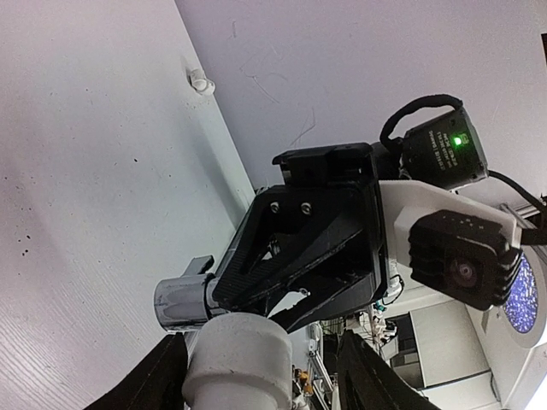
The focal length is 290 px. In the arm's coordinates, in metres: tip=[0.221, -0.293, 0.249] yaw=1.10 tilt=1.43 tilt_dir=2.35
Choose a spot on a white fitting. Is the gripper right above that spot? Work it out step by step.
White fitting: at (240, 369)
Spot straight below the gripper: (13, 340)
Gap right in the picture: about -0.021 m (measured in the arm's xy plane; from this camera angle, the point appears right of the landing spot)
Gap up in the picture: about -0.013 m
Picture right, in the arm's axes = (cos(yaw), sin(yaw)) = (cos(1.10), sin(1.10)) = (0.454, 0.891)
Picture up, in the arm's axes = (-sin(yaw), cos(yaw)) = (-0.891, 0.454)
Move = gap right * picture right + gap up * picture up = -0.021 * (0.454, 0.891) + (-0.013) * (-0.891, 0.454) = (0.002, -0.025) m
New position = tip + move = (0.221, -0.293) + (0.002, -0.025) = (0.223, -0.318) m
Distance to move = sqrt(0.002^2 + (-0.025)^2) = 0.025 m
Lined up (within 0.02 m)? 0.025 >= 0.02, so no
